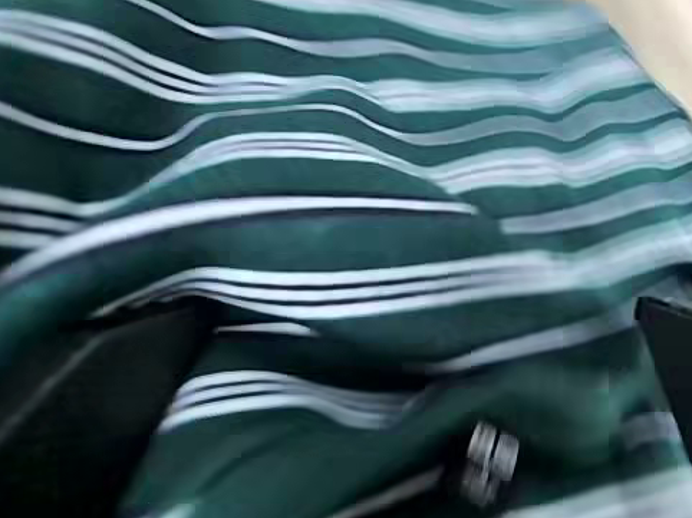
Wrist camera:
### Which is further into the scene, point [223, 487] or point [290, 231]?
point [290, 231]

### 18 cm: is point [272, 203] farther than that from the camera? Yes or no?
no

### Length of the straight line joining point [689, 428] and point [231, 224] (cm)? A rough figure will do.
9 cm

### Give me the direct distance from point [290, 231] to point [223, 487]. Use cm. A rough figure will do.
5 cm

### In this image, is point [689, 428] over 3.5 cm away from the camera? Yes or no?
yes

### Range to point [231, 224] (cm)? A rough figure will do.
9 cm

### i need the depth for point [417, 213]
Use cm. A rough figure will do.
10 cm

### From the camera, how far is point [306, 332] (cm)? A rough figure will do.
9 cm

